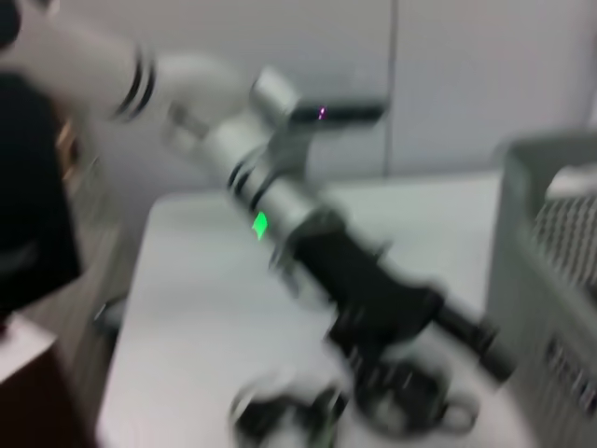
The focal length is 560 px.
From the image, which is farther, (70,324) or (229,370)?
(70,324)

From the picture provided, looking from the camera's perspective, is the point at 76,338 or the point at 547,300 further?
the point at 76,338

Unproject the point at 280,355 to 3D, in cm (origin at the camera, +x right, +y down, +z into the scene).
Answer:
(-2.2, 11.6, 51.7)

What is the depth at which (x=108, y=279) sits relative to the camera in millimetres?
1707

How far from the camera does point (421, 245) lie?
2.162 feet

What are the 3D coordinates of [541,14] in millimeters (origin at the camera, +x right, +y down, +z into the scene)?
(292, -263, 703)

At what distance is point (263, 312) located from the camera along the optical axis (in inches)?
22.37

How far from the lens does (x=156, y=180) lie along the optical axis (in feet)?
2.586

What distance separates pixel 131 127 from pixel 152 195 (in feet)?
0.347

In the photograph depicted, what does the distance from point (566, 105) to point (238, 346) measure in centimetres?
56.3

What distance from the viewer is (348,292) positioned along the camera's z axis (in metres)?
0.375

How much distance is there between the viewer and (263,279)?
61.3cm

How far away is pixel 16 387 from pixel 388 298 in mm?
610

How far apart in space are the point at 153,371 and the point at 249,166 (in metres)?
0.208

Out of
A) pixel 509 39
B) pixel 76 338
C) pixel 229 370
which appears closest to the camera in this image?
pixel 229 370

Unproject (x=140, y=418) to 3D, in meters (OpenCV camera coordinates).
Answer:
(-0.133, 0.155, 0.463)

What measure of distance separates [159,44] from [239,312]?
34.2 centimetres

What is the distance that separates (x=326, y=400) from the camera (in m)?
0.441

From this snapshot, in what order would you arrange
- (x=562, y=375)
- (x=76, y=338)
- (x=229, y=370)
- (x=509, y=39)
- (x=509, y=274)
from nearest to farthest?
(x=562, y=375)
(x=509, y=274)
(x=229, y=370)
(x=509, y=39)
(x=76, y=338)

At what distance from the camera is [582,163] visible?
0.473 meters

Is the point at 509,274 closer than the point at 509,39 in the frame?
Yes

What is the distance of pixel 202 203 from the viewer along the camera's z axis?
76.1 cm

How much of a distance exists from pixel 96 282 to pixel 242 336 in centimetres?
128.7
